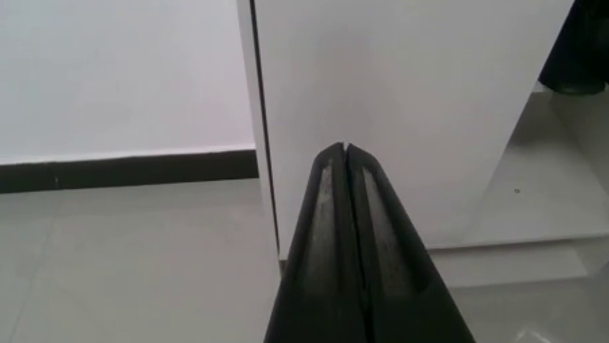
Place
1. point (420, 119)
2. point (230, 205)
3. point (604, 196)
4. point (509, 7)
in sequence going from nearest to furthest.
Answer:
point (509, 7) → point (420, 119) → point (604, 196) → point (230, 205)

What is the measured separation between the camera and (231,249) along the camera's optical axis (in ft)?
2.10

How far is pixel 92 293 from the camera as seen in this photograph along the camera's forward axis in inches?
23.66

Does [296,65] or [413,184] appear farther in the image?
[413,184]

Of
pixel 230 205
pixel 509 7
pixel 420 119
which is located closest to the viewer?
pixel 509 7

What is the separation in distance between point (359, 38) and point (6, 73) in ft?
1.62

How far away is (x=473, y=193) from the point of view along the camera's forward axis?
436mm

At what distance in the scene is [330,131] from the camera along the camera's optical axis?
0.35m

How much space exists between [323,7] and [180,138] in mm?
427

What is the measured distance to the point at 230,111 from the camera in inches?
24.58

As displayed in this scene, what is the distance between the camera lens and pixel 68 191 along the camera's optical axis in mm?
702

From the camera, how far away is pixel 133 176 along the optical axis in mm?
683

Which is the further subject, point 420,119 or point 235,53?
point 235,53

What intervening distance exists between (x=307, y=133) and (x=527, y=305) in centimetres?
44.3

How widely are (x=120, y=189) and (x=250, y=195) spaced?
207mm

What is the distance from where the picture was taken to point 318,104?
0.33 meters

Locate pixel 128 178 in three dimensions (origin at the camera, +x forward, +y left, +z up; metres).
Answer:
(0.684, 0.272, -0.011)

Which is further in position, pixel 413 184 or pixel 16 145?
pixel 16 145

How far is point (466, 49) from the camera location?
0.31 m

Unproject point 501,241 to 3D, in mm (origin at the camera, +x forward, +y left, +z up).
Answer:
(516, -233, -82)

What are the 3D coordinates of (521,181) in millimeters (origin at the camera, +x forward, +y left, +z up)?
(560, -279, -13)

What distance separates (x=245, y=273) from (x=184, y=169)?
19.0cm
